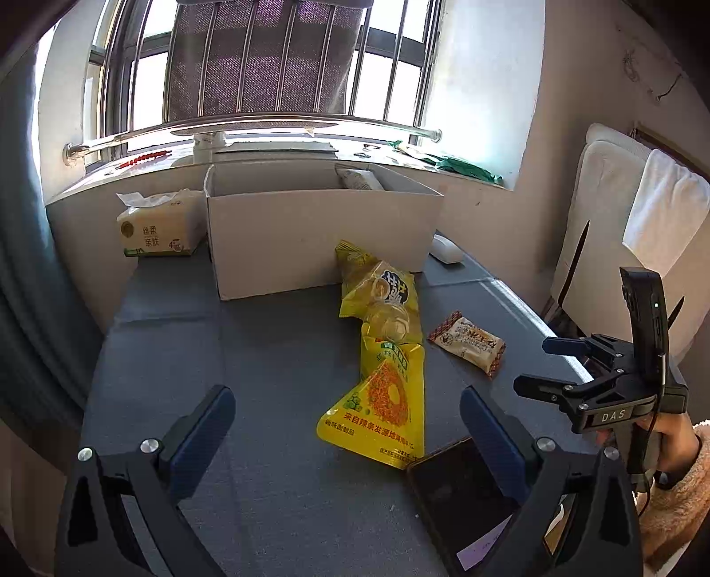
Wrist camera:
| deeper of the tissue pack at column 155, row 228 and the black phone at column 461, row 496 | the tissue pack |
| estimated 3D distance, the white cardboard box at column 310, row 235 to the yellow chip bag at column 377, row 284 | 9.1 cm |
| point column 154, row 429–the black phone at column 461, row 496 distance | 23.1 cm |
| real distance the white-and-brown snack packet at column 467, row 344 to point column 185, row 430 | 25.6 cm |
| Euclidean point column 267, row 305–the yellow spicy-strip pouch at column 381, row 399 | 16.9 cm |
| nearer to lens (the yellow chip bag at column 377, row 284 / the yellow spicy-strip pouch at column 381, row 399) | the yellow spicy-strip pouch |
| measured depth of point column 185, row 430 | 7.1 cm |
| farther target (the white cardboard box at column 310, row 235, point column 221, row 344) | the white cardboard box at column 310, row 235 |
